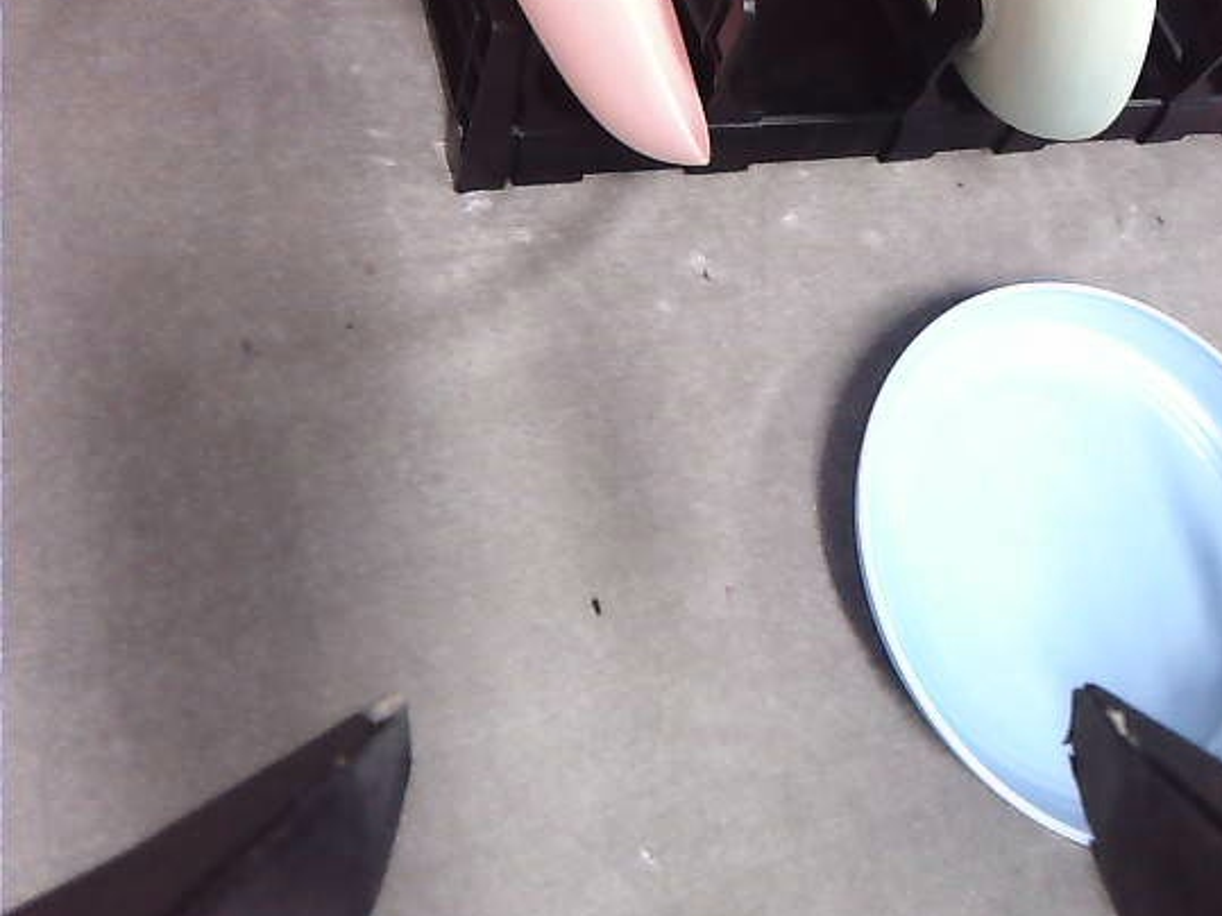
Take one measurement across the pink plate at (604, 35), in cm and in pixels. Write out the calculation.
Physical size ≈ 3.2 cm
Edges: (555, 66), (673, 7)
Size in the image = sqrt((673 - 555)^2 + (66 - 7)^2) = 132 px
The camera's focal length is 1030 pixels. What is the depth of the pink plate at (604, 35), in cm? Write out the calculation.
Distance from the camera = focal length * physical size / size in the image = 1030 * 3.2 / 132 = 25.0 cm
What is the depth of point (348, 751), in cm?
10.7
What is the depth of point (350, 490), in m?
0.294
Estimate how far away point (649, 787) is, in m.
0.302
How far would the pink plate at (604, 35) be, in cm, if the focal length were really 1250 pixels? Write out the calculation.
Distance from the camera = focal length * physical size / size in the image = 1250 * 3.2 / 132 = 30.3 cm
